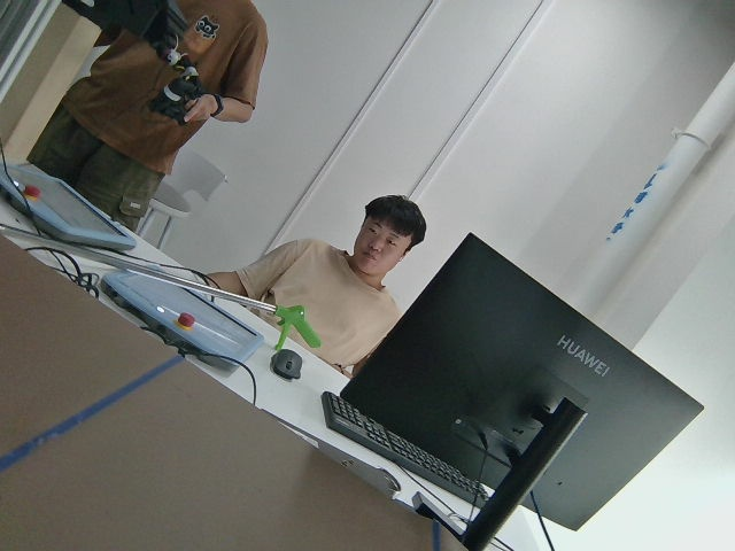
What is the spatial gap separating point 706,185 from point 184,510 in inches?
93.34

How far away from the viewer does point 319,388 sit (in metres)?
1.192

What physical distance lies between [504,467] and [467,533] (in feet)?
0.470

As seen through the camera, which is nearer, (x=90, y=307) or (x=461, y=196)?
(x=90, y=307)

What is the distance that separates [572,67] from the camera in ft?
8.197

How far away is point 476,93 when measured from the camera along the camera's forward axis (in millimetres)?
2520

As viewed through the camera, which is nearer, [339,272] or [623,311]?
[339,272]

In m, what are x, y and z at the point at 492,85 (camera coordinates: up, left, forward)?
(0.888, -0.580, 2.502)

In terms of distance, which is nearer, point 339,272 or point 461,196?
point 339,272

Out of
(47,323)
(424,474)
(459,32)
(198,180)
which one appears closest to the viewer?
(47,323)

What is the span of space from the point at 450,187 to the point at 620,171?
815 millimetres

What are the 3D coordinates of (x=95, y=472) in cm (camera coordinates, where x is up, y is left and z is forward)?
(-15.9, 21.8, 42.4)

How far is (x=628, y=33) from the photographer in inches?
97.61

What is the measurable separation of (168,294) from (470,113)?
187.9 cm

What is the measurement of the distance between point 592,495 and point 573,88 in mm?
2113

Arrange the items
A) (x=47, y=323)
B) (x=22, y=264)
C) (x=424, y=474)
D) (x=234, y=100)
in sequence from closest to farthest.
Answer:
1. (x=47, y=323)
2. (x=22, y=264)
3. (x=424, y=474)
4. (x=234, y=100)

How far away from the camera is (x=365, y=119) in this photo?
2542 millimetres

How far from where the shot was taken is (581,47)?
8.166ft

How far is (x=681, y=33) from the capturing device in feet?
8.122

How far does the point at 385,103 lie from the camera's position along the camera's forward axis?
2.533 meters

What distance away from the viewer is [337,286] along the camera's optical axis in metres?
1.703

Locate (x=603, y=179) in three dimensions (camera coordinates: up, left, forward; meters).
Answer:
(0.452, -1.126, 2.548)

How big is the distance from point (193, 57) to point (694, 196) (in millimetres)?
1998
